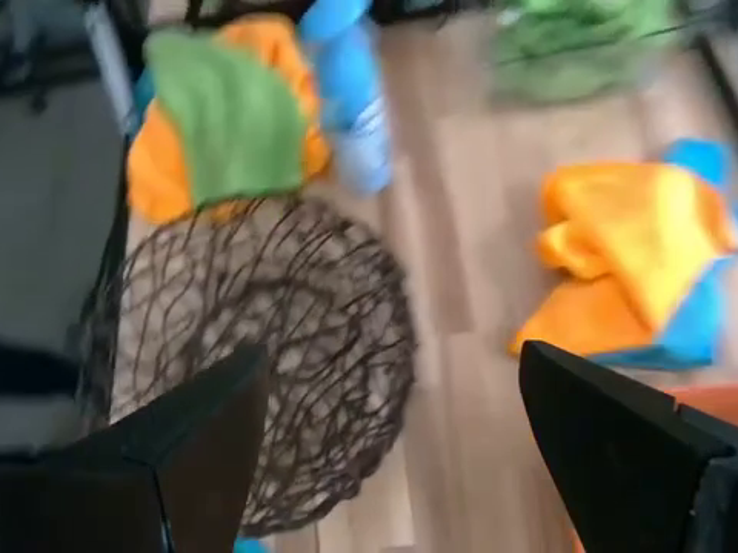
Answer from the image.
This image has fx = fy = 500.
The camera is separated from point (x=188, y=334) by 55 centimeters.
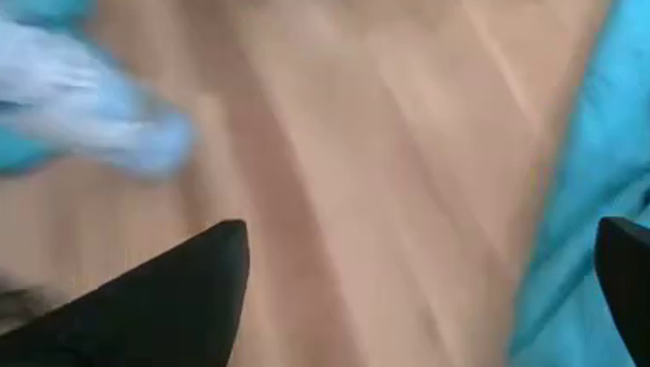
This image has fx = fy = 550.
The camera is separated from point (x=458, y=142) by 31 centimeters.
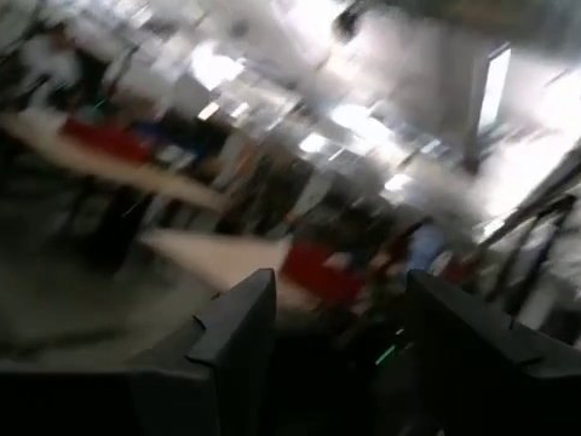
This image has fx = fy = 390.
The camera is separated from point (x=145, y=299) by 313 centimeters.
